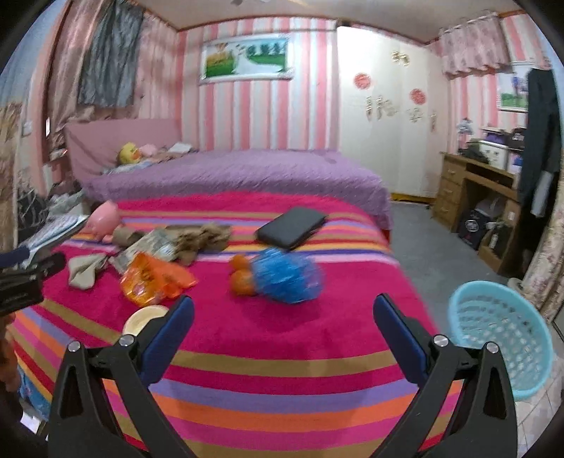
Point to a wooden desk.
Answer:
[479,197]

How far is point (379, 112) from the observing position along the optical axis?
2052 millimetres

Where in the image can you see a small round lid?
[143,319]

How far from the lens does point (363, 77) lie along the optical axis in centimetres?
189.0

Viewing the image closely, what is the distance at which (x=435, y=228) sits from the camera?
1722 mm

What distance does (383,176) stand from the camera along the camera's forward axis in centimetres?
236.9

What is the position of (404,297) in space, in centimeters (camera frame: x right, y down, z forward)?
(15.9, 8.7, 24.5)

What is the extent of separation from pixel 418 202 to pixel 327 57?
2.35 metres

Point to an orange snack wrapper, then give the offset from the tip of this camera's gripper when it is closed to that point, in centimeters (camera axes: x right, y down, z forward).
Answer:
[155, 282], offset (-15.7, 2.6, 10.0)

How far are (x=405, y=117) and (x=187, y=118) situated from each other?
9.742ft

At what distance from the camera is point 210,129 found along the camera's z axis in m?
2.77

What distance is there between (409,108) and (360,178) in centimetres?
186.6

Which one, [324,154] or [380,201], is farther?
[324,154]

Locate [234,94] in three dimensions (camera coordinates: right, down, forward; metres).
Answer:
(-0.679, -1.905, 2.545)

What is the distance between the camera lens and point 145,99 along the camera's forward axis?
1.94 m

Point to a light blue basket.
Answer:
(500, 338)

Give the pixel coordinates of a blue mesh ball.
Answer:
(287, 276)

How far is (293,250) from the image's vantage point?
354mm

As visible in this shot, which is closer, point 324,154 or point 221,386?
point 221,386

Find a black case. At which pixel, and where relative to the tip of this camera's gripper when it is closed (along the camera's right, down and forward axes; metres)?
[290,227], offset (0.013, -0.044, 0.267)

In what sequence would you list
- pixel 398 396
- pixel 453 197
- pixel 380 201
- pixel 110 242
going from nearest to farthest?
pixel 398 396
pixel 110 242
pixel 380 201
pixel 453 197

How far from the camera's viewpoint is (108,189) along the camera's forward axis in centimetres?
110.3

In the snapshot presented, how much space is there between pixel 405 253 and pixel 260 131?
241.1 centimetres
